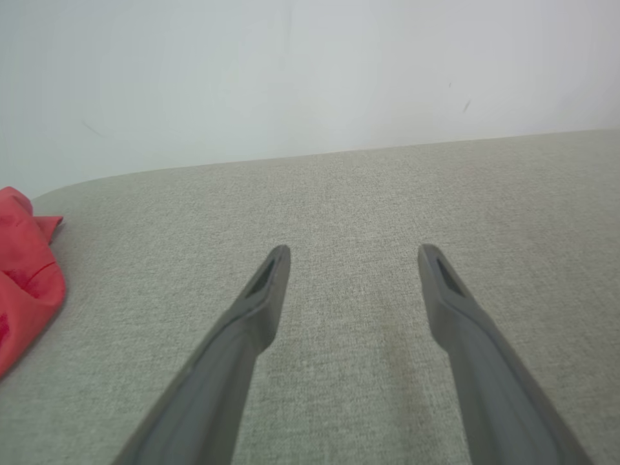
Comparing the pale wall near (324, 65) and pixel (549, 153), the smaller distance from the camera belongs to pixel (549, 153).
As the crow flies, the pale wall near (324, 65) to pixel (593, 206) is 392 mm.
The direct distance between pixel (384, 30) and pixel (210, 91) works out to 267 mm.
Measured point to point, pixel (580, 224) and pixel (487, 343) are 195 mm apart.
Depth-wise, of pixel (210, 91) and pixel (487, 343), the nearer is pixel (487, 343).
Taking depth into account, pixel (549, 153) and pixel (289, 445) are 350 mm apart.
